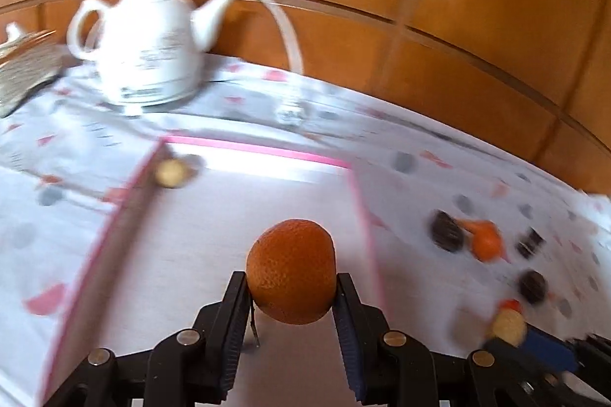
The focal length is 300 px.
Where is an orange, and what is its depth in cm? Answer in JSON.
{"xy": [290, 265], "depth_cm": 9.8}
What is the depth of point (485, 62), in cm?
39.1
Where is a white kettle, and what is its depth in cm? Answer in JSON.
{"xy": [154, 41], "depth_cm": 29.7}
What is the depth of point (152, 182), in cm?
24.9
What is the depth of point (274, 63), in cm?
46.5
